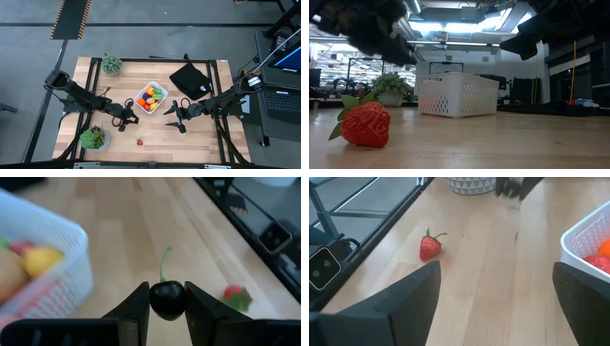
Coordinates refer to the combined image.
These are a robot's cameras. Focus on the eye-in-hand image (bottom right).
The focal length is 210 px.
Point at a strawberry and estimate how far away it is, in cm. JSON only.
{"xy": [429, 246], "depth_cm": 30.6}
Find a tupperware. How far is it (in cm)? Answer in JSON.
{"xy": [597, 229], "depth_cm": 25.0}
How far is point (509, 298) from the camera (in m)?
0.256
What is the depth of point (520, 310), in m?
0.242
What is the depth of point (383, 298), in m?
0.064
